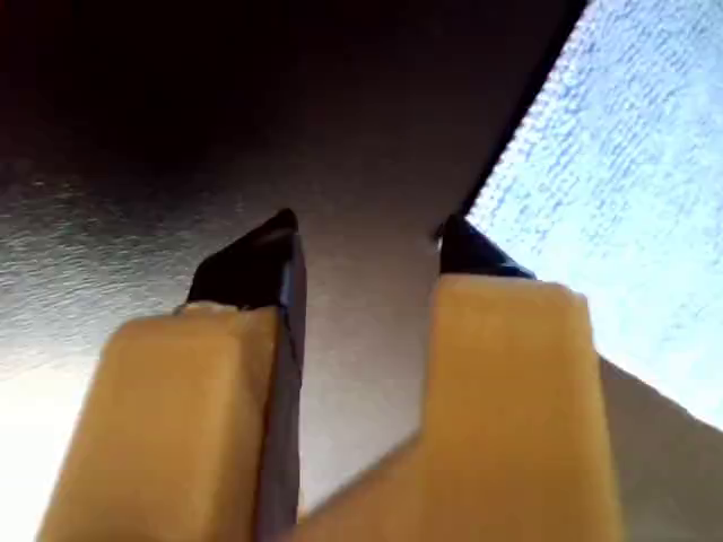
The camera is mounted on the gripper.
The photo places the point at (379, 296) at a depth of 7 inches.
